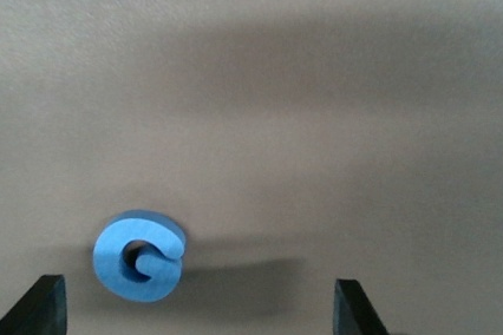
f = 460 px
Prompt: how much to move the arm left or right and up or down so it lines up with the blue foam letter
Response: 0.6 inches left, then 0.4 inches up

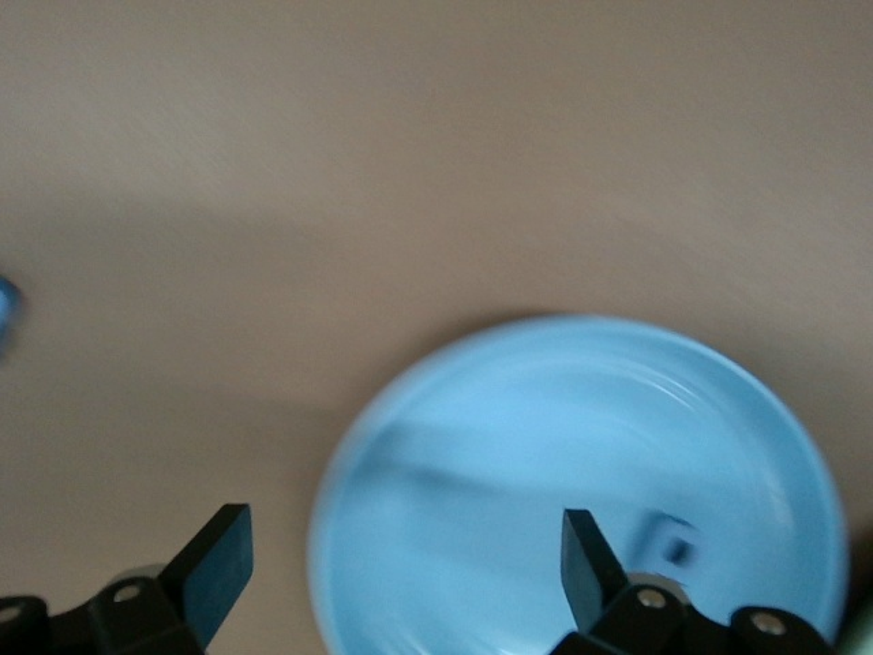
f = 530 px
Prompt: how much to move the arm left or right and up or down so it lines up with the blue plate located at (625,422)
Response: 3.2 inches right, then 0.9 inches up

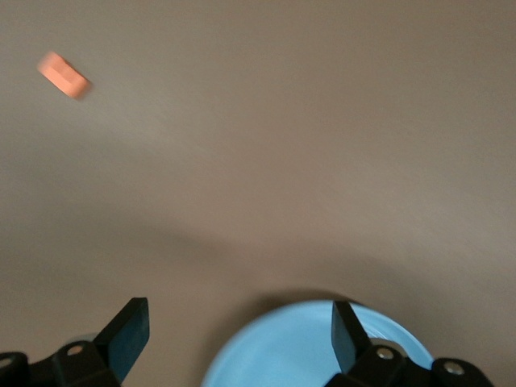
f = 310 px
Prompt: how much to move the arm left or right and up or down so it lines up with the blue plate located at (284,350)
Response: 1.2 inches right, then 2.8 inches down

